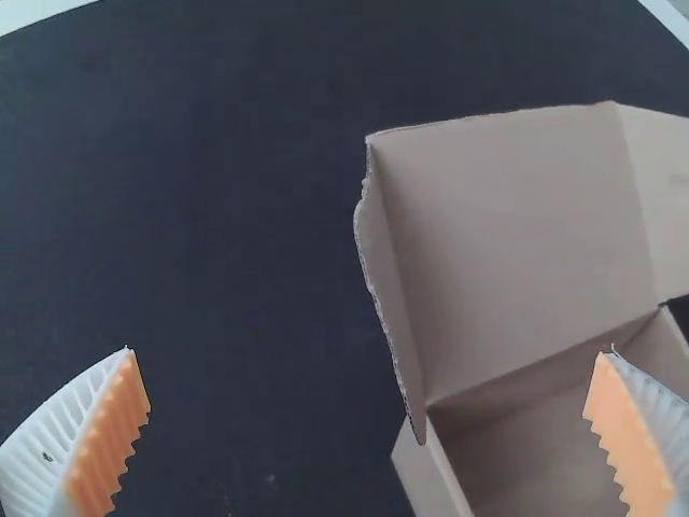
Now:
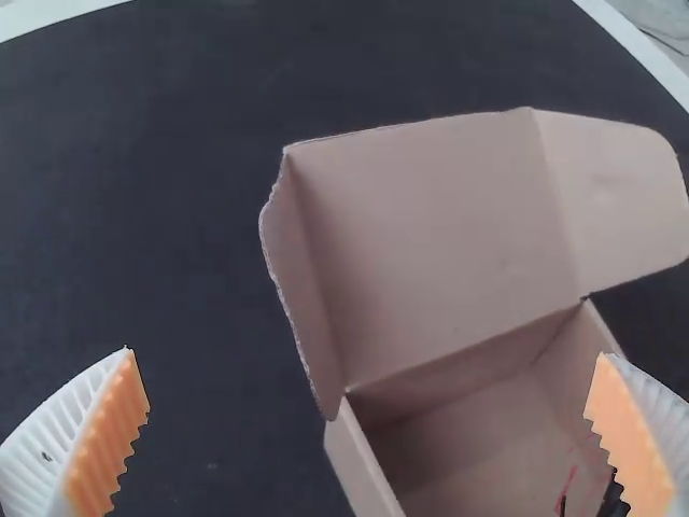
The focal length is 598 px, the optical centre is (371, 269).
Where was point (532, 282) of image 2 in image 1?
[615, 287]
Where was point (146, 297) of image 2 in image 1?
[198, 294]
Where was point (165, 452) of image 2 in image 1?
[218, 463]
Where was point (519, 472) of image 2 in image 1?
[588, 481]
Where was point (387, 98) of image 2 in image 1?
[448, 87]
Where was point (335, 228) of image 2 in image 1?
[420, 227]
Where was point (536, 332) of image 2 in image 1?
[615, 338]
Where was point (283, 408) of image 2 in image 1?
[348, 415]
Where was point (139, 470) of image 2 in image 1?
[189, 481]
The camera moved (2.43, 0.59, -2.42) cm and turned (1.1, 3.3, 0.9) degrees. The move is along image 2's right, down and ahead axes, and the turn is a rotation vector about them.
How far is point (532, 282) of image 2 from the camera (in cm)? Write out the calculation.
In image 1: (615, 287)
Lens distortion: too large to triangulate
Estimated depth ≈ 33.9 cm
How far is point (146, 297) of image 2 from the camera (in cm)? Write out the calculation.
In image 1: (198, 294)
Lens distortion: too large to triangulate
Estimated depth ≈ 41.2 cm
